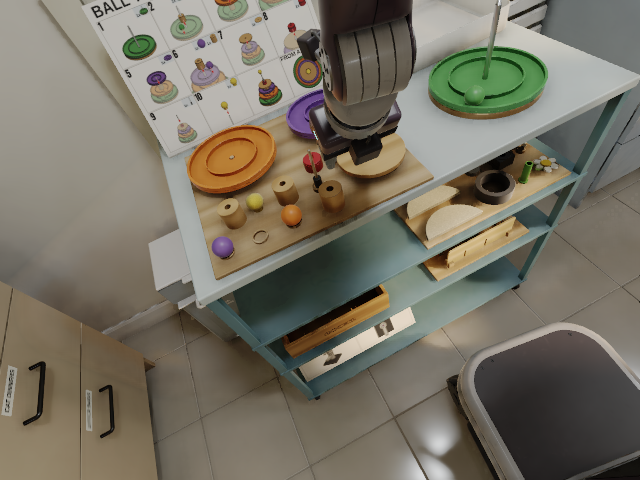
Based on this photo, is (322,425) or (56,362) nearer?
(56,362)

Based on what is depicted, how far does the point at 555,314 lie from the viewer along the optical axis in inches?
46.80

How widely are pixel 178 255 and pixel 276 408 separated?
623 millimetres

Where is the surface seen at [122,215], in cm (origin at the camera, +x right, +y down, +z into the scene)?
(-62.1, -7.7, 108.6)

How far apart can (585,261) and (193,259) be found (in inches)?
54.34

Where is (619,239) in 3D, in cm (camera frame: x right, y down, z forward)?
(112.4, -0.2, 129.5)

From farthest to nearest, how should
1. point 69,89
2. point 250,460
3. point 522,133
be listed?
point 250,460, point 69,89, point 522,133

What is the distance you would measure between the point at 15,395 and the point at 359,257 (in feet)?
2.64

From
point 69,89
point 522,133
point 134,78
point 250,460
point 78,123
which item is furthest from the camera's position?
point 250,460

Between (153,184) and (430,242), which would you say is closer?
(430,242)

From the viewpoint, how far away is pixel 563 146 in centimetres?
132.0

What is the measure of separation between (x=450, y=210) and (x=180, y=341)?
118.7 centimetres

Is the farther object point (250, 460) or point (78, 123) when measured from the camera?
point (250, 460)

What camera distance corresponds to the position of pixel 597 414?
0.81 meters

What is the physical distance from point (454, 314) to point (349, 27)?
3.673 feet

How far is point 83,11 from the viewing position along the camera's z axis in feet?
2.29

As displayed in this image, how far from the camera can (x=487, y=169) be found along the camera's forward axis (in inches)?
33.64

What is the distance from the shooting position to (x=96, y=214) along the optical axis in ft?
3.43

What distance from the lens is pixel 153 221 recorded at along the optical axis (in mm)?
1149

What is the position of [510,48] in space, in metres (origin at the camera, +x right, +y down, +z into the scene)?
(0.385, -0.387, 0.697)

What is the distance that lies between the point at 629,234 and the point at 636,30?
2.368ft

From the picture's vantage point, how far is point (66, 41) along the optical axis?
0.74 meters

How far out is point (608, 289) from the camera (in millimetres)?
1200
